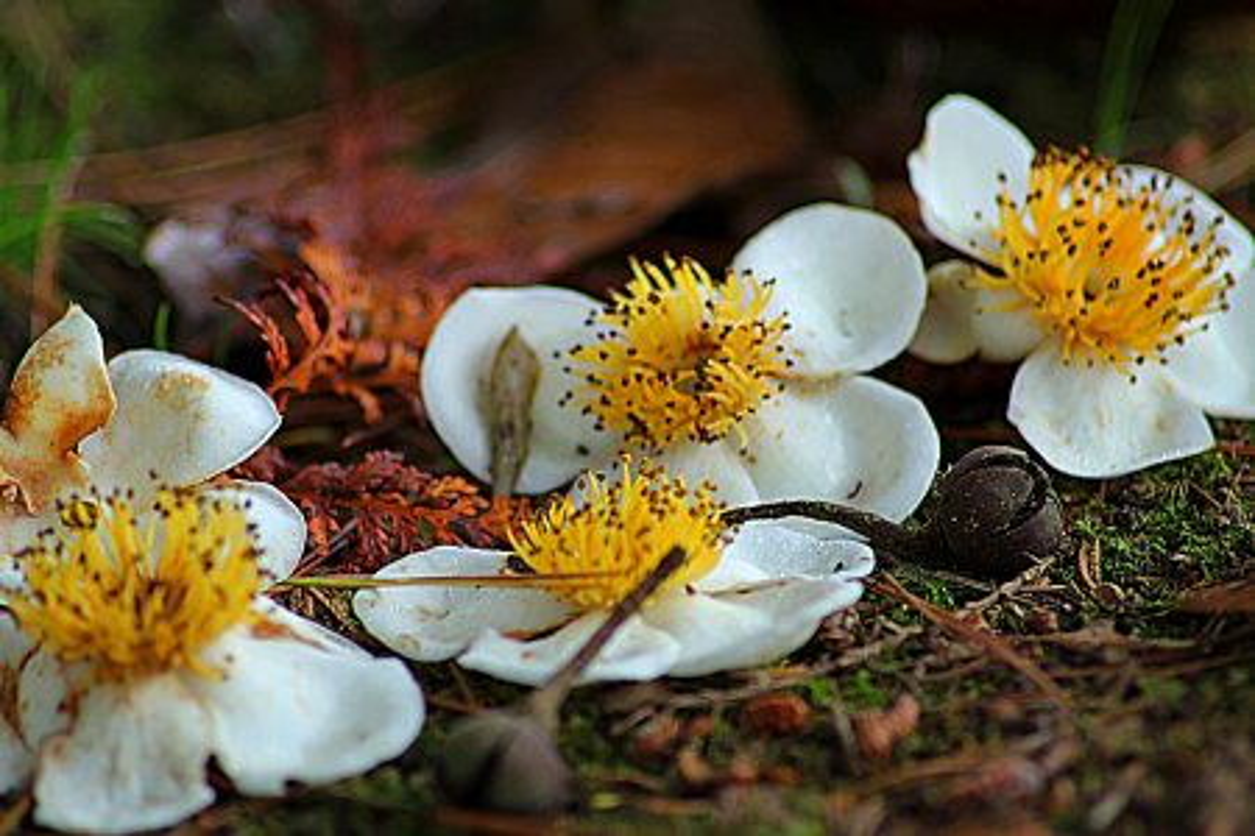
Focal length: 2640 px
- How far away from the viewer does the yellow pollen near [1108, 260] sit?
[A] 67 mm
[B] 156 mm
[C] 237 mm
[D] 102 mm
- C
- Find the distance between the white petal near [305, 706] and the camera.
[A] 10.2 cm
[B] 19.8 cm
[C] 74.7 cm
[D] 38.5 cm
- B
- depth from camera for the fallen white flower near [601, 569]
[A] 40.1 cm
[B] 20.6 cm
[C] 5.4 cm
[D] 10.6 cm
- B
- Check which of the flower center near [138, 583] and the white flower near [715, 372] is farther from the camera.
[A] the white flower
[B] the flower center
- A
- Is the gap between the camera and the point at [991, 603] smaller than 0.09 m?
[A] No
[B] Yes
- A
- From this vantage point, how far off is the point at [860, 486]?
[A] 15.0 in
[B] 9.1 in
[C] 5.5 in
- B
